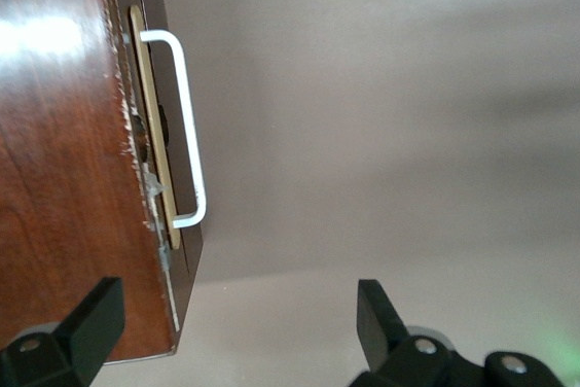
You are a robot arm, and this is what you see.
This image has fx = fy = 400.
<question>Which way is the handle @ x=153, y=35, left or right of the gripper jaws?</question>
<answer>left</answer>
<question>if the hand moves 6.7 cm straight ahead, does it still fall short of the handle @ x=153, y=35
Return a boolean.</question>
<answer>true</answer>
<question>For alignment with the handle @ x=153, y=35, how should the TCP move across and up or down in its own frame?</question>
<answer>left: 7.8 cm, up: 13.9 cm</answer>
